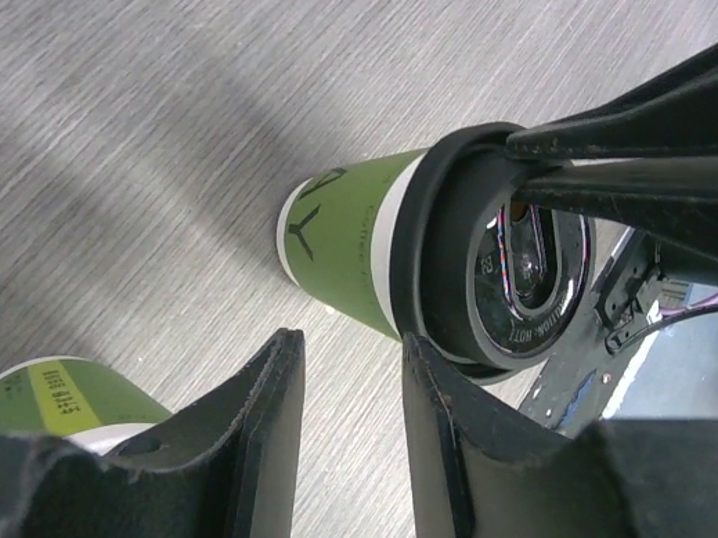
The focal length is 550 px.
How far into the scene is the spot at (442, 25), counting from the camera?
Around 30.0cm.
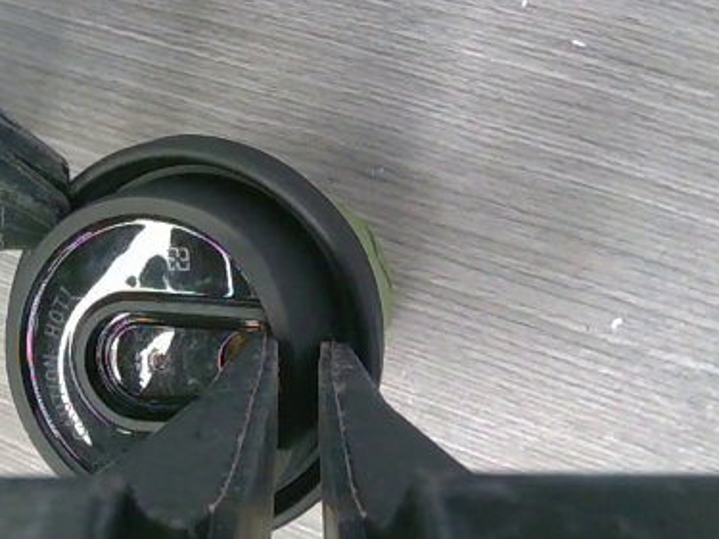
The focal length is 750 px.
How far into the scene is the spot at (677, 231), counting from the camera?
Around 24.5cm.
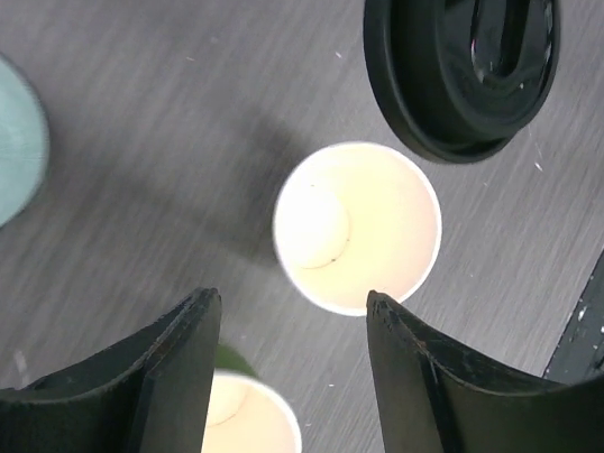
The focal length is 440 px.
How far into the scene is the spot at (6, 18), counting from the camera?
Around 28.1cm.
